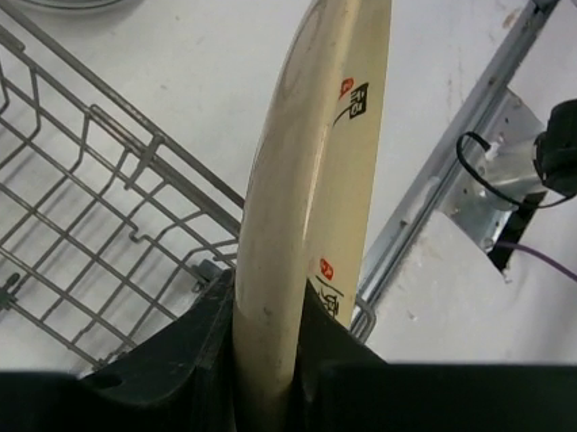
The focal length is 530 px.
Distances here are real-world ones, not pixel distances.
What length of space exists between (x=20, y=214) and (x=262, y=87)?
25.5 centimetres

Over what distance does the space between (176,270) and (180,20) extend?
238mm

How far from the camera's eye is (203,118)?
19.89 inches

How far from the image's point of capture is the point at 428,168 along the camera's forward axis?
0.615m

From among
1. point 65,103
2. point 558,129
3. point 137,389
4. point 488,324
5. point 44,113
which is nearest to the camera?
point 137,389

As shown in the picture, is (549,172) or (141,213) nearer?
(141,213)

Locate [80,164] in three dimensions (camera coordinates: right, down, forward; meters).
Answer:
(-0.179, -0.044, 0.453)

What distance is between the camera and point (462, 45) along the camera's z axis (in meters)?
0.660

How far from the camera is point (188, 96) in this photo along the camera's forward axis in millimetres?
501

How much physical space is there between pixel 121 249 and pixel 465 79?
46.0 centimetres

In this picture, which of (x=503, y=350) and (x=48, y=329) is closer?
(x=48, y=329)

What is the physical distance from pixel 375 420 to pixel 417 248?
1.877 feet

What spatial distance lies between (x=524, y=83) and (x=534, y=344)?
1.090 feet

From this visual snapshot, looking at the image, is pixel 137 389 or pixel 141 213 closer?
pixel 137 389

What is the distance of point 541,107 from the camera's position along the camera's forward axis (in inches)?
27.29

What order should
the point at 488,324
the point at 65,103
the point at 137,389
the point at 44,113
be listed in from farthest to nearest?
the point at 488,324 > the point at 65,103 > the point at 44,113 > the point at 137,389

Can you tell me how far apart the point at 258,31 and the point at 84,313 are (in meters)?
0.319

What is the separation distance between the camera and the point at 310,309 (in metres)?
0.111

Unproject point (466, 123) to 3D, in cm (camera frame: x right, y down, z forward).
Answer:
(21.7, -11.2, 64.8)

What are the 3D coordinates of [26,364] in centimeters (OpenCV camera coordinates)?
(-20.6, 11.7, 41.0)

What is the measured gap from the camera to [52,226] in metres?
0.421

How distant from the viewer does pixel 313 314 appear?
0.107 m

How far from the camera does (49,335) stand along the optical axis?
1.368 feet
